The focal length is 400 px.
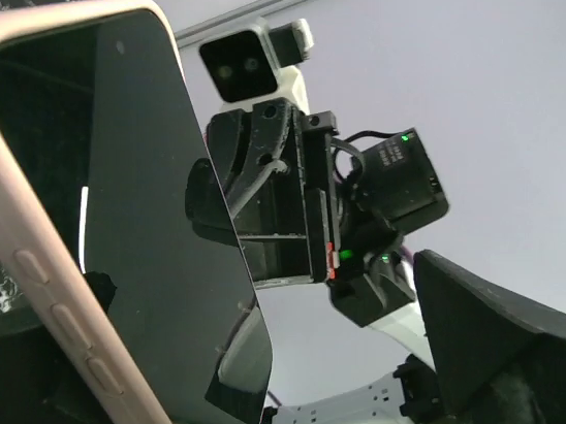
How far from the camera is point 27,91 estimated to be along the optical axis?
6.3 cm

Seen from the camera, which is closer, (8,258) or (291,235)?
(8,258)

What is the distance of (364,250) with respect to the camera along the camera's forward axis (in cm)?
31.3

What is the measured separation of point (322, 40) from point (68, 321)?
0.88 meters

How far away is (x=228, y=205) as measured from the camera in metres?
0.17

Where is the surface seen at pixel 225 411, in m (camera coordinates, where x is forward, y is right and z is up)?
(0.129, -0.018, -0.063)

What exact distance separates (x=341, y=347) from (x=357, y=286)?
616 millimetres

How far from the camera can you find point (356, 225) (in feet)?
1.03

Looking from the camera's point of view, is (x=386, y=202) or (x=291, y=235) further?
(x=386, y=202)

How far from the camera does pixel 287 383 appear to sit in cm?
91.4

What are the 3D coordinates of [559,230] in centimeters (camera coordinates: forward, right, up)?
(75.5, 54.0, -3.7)

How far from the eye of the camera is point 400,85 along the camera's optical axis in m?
0.82

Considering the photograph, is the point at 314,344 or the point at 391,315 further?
the point at 314,344

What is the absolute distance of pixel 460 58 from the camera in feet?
2.58

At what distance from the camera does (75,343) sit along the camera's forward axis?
76 millimetres

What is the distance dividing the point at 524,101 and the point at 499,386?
83.8cm

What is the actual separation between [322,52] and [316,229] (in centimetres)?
73.4
